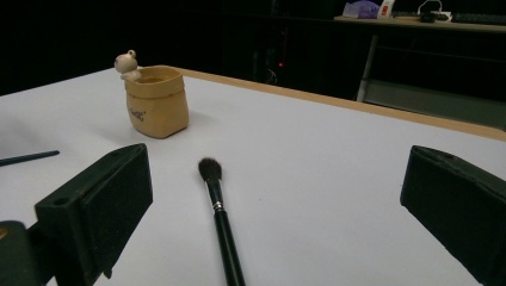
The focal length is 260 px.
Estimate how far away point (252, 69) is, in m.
1.653
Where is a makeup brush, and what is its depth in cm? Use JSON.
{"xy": [209, 168], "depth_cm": 26.1}
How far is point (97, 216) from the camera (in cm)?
6.1
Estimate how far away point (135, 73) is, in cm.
32.5
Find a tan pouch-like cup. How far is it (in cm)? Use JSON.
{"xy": [156, 105], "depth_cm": 32.0}
